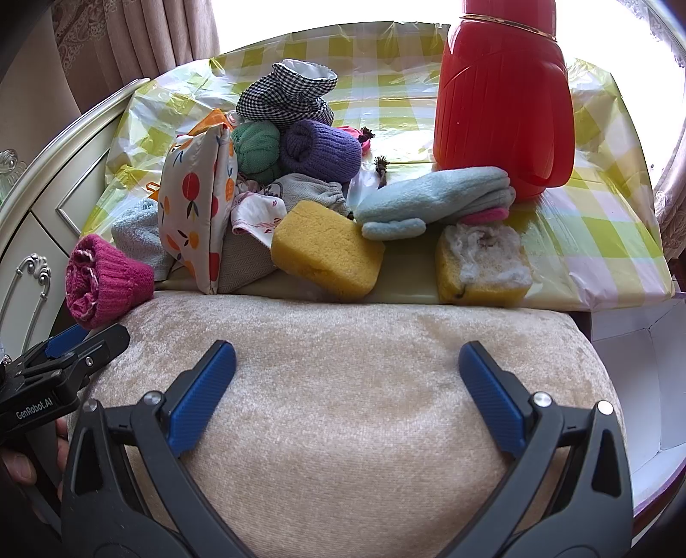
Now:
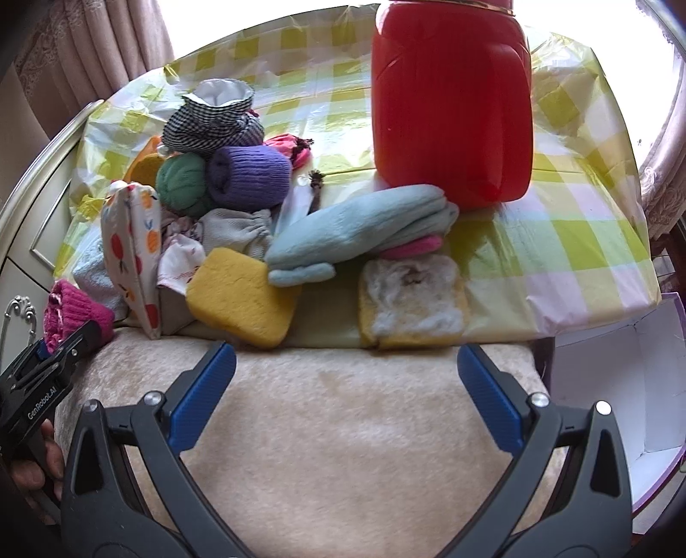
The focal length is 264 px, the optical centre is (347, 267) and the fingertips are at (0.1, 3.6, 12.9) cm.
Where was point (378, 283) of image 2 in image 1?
[460, 241]
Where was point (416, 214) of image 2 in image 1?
[492, 186]
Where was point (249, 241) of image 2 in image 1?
[329, 203]
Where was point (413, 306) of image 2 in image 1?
[489, 263]
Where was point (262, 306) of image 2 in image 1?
[353, 255]
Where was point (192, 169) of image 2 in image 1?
[269, 135]
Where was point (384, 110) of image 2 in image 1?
[452, 109]
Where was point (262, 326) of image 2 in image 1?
[354, 272]
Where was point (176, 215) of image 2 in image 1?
[244, 178]
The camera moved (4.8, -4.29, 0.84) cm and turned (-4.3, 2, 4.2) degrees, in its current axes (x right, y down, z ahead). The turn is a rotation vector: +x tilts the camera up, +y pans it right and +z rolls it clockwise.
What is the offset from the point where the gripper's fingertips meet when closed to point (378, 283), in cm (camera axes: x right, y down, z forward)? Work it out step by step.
In image 1: (460, 241)
Lens distortion: too large to triangulate
Depth ≈ 15.3 cm
Right of the camera = (x − centre x) × depth ÷ focal length = (378 − 347) × 15.3 ÷ 264 = 1.8 cm
Down from the camera = (y − centre y) × depth ÷ focal length = (283 − 267) × 15.3 ÷ 264 = 0.9 cm
From the fingertips = (right, down, depth) − fingertips = (1.8, 0.9, 15.3) − (0.1, 3.6, 12.9) = (1.7, -2.7, 2.4) cm
Would the fingertips close on that exact spot? no
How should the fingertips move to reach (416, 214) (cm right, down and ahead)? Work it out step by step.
In image 1: (492, 186)
Lens distortion: too large to triangulate
Depth ≈ 14.4 cm
Right of the camera ≈ 3.9 cm
Down from the camera ≈ -3.0 cm
From the fingertips = (right, down, depth) − fingertips = (3.9, -3.0, 14.4) − (0.1, 3.6, 12.9) = (3.8, -6.6, 1.5) cm
Would the fingertips close on that exact spot? no
